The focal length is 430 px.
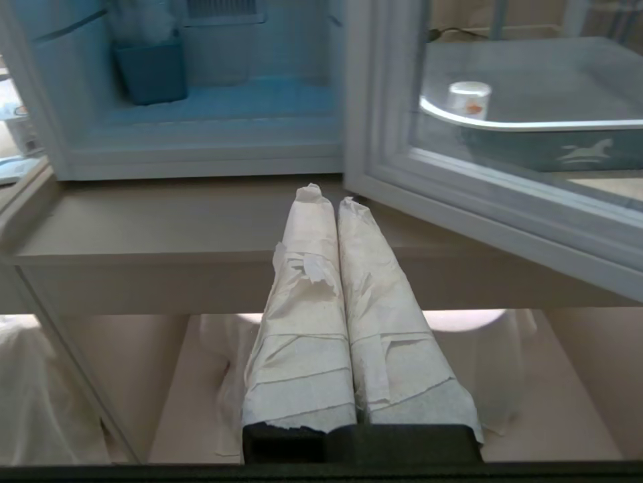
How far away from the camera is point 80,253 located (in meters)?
0.430

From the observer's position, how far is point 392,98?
38.8cm

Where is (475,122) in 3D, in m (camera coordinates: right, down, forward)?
(0.173, -0.134, 0.505)

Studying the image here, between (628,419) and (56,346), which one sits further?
(628,419)

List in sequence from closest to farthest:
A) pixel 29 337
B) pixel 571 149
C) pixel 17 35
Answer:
pixel 17 35 < pixel 571 149 < pixel 29 337

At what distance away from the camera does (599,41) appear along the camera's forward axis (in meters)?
0.748

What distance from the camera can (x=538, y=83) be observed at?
0.736 m

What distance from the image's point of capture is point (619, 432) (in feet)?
2.514

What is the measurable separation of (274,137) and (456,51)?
437mm

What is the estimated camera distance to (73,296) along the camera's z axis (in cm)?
47.2

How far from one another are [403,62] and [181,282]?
30.1cm

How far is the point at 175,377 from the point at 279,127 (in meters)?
0.597

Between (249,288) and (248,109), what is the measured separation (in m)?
0.240

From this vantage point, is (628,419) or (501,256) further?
(628,419)

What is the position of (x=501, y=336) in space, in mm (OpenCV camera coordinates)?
(279, 148, 697)

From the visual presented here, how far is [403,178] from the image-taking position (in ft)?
1.370

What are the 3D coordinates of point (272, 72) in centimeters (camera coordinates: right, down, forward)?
(-7.3, -24.9, 64.4)

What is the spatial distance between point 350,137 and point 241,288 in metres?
0.191

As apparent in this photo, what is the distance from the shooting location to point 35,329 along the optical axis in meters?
0.701

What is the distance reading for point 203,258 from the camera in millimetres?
432

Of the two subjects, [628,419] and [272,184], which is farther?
[628,419]

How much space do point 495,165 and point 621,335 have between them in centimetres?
55.9

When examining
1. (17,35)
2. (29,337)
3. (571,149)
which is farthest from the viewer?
(29,337)
